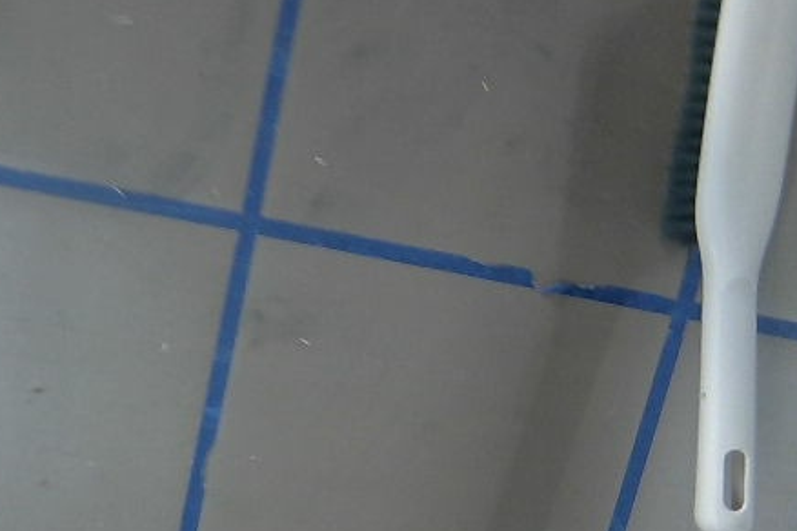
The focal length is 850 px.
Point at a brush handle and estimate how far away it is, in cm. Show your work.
Pixel: (761, 37)
Edge pixels: (697, 230), (769, 239)
Span in pixels = sqrt((769 - 697)^2 + (239 - 230)^2) = 73 px
Actual span ≈ 3.5 cm
Distance from the camera = focal length * actual span / span in pixels = 850 * 3.5 / 73 = 40.8 cm
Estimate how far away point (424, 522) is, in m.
0.474
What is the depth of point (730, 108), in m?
0.384
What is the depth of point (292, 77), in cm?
42.3
